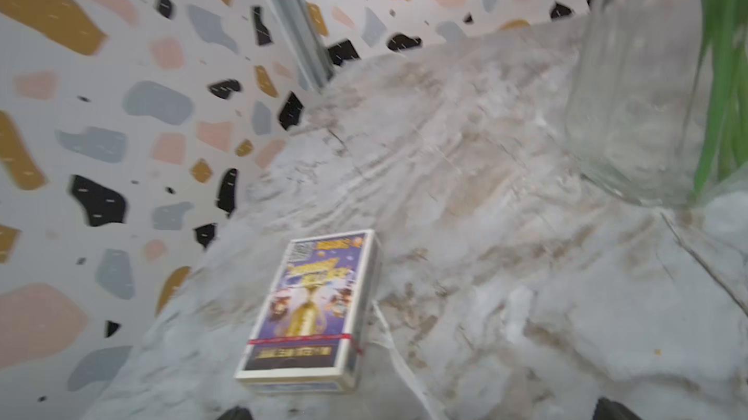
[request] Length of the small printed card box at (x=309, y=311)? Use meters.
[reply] approx. 0.091 m
